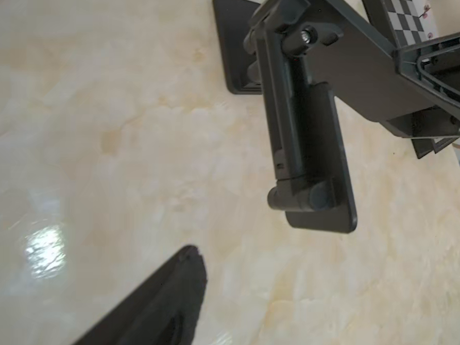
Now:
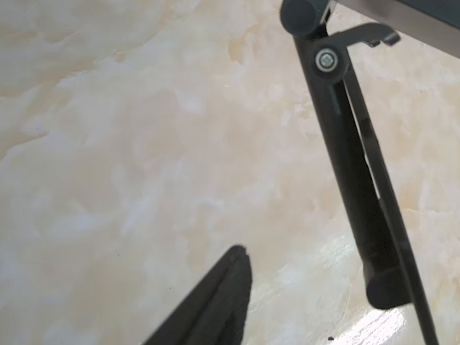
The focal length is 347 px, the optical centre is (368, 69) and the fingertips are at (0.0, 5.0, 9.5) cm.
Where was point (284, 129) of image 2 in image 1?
[156, 225]
